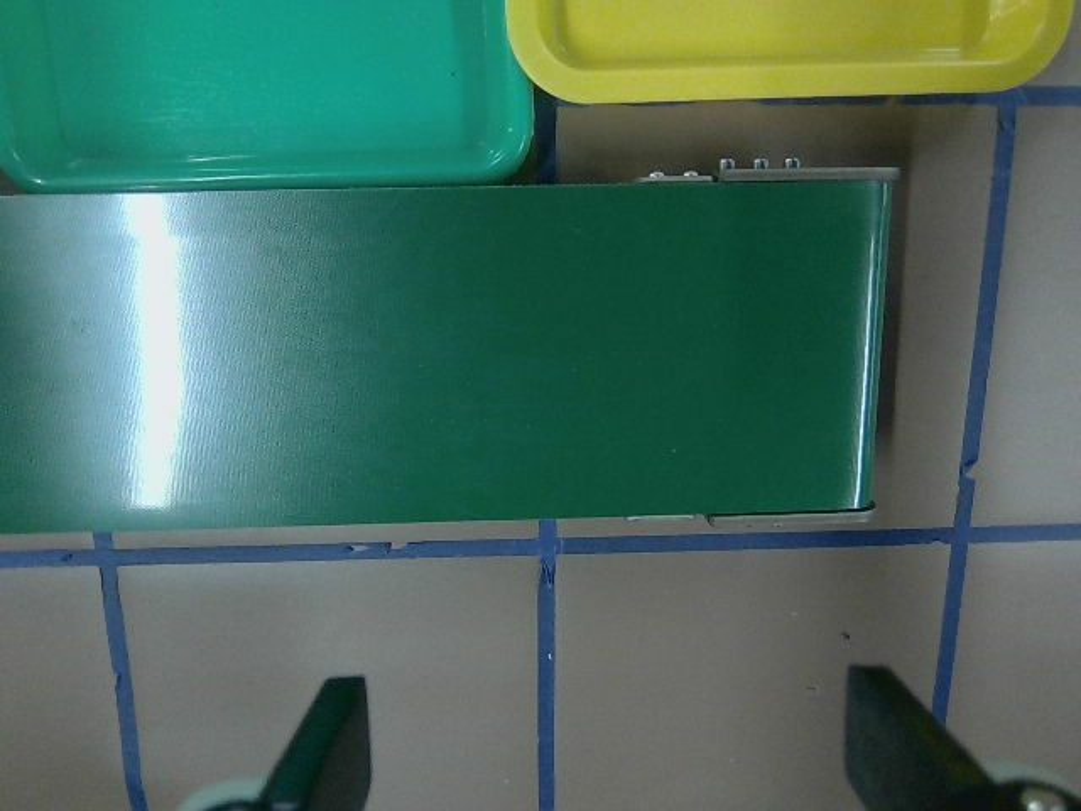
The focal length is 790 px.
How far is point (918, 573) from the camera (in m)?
0.46
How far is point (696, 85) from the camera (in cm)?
36.4
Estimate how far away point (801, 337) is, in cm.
35.0
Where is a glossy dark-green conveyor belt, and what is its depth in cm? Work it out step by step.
Position in the image: (227, 359)
Opposite edges: (440, 190), (449, 519)
Apparent size = √((449 - 440)² + (519 - 190)²) = 329 px
Actual size ≈ 14.6 cm
Distance from the camera = focal length · actual size / apparent size = 790 · 14.6 / 329 = 35.1 cm
